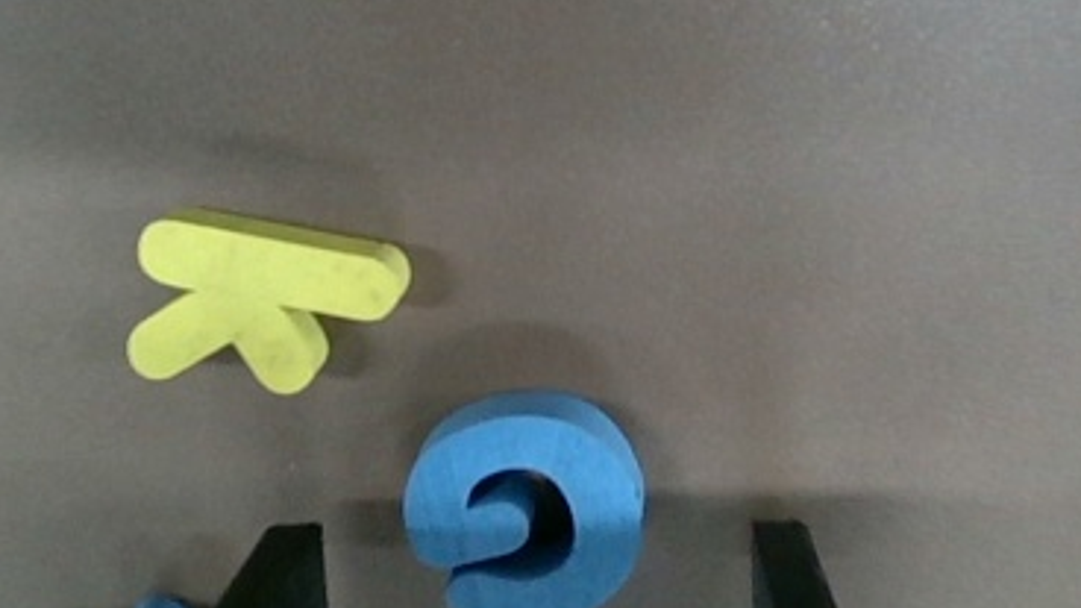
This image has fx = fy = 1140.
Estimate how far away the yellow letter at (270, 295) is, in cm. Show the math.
True size ~ 2.1 cm
Edge pixels: (260, 384), (280, 223)
Size in the image = sqrt((280 - 260)**2 + (384 - 223)**2) = 162 px
Distance from the camera = focal length * true size / size in the image = 1140 * 2.1 / 162 = 14.8 cm
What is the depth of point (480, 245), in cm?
15.0
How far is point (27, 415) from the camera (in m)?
0.156
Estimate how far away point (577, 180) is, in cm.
14.7
